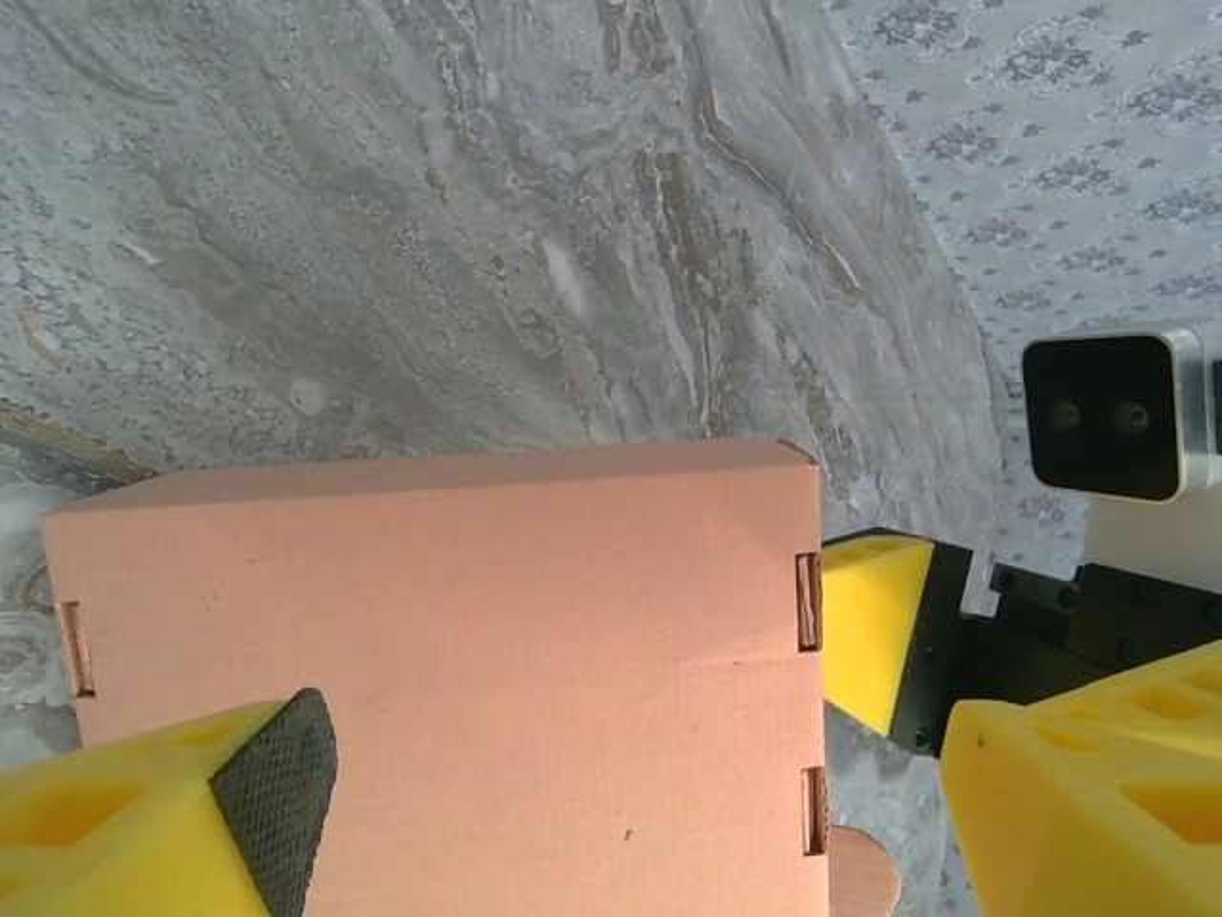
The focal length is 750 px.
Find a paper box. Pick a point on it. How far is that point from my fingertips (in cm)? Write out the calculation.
Where the fingertips would meet: at (630, 741), depth ~ 9.3 cm
Paper box: at (558, 648), depth ~ 14.7 cm
Forward = object depth - fingertip depth = 14.7 - 9.3 = 5.4 cm
Right of the fingertips ~ -1.3 cm
Down from the fingertips ~ 0.2 cm
Straight-line distance = sqrt(forward**2 + right**2 + down**2) = sqrt(5.4**2 + (-1.3)**2 + 0.2**2) = 5.6 cm
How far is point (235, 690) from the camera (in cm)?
14.6
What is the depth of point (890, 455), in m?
0.559
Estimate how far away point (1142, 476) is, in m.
0.179
